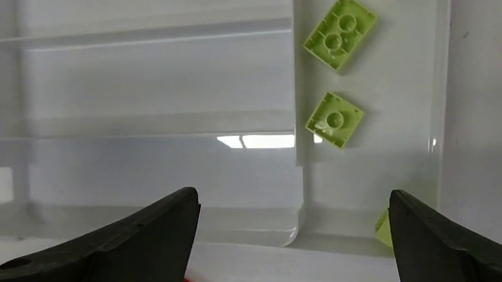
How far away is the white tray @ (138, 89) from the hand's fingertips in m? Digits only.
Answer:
0.227
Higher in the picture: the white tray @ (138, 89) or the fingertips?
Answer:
the white tray @ (138, 89)
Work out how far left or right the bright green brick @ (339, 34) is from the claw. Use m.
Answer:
right 0.028
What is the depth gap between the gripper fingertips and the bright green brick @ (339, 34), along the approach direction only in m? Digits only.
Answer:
0.155
